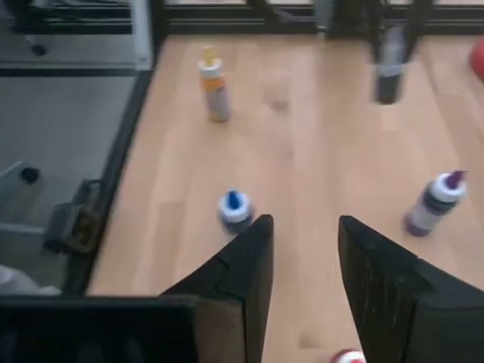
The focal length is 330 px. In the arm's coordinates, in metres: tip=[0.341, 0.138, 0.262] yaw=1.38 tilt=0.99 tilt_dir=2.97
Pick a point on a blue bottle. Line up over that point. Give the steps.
Blue bottle: at (234, 207)
Where the gripper would land: (296, 359)
Gap right in the image ≈ -0.057 m
Gap up in the image ≈ 0.117 m
Image right, in the arm's axes = (cos(yaw), sin(yaw)) = (cos(1.38), sin(1.38)) = (0.190, 0.982)
Image up, in the arm's axes = (-sin(yaw), cos(yaw)) = (-0.982, 0.190)
Move = gap right × image right + gap up × image up = -0.057 × (0.190, 0.982) + 0.117 × (-0.982, 0.190) = (-0.126, -0.034) m
Target = tip + move = (0.341, 0.138) + (-0.126, -0.034) = (0.215, 0.104) m
Distance to move = √((-0.126)² + (-0.034)²) = 0.131 m
Lined up before the move (within 0.02 m)? 0.131 ≥ 0.02, so no
